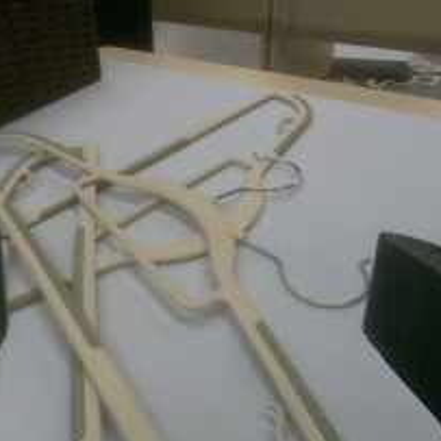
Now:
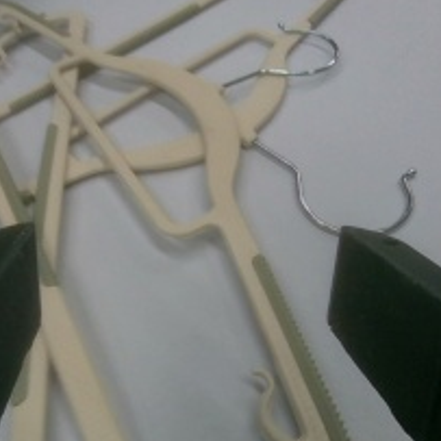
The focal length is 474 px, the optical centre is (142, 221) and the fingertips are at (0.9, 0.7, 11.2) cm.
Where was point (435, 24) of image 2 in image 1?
[371, 155]
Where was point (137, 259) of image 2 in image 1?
[163, 328]
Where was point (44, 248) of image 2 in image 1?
[86, 320]
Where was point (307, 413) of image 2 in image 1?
[312, 434]
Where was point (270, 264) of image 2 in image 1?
[269, 326]
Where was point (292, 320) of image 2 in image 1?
[292, 367]
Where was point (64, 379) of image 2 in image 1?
[117, 419]
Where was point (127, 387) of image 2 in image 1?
[167, 425]
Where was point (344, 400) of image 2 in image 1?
[339, 423]
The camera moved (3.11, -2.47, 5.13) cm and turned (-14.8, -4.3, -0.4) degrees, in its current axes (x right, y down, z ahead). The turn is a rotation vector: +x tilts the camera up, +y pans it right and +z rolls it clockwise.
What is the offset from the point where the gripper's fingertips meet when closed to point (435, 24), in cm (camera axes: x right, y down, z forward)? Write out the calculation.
Same point in image 1: (371, 155)
Lens distortion: small
Corrected for the turn = (371, 155) rotated by (14.8, 4.3, 0.4) degrees = (437, 18)
Shift in y = 18 − 24 = -6 px, too small to triangulate
Depth by eye ≈ 27.7 cm
Right of the camera ≈ 17.3 cm
Down from the camera ≈ -11.6 cm
From the fingertips = (right, down, depth) − fingertips = (17.3, -11.6, 27.7) − (0.9, 0.7, 11.2) = (16.4, -12.3, 16.5) cm
Is that point where the fingertips would close? no
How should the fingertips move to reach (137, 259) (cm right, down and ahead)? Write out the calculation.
Same point in image 1: (163, 328)
Lens distortion: small
Corrected for the turn = (163, 328) rotated by (14.8, 4.3, 0.4) degrees = (198, 204)
Shift in x = 198 − 137 = 61 px
Pixels from centre = 198 − 142 = 56 px
Depth = (focal length × move right − pixels from centre × move ahead) ÷ shift = (474 × 3.11 − 56 × 5.13) ÷ 61 = (1474.14 − 287.28) ÷ 61 = 1186.86 ÷ 61 = 19.5 cm
Right of the camera = (x − centre x) × depth ÷ focal length = (137 − 142) × 19.5 ÷ 474 = -0.2 cm
Down from the camera = (y − centre y) × depth ÷ focal length = (259 − 221) × 19.5 ÷ 474 = 1.6 cm
From the fingertips = (right, down, depth) − fingertips = (-0.2, 1.6, 19.5) − (0.9, 0.7, 11.2) = (-1.1, 0.9, 8.3) cm
Is that point where the fingertips would close? no
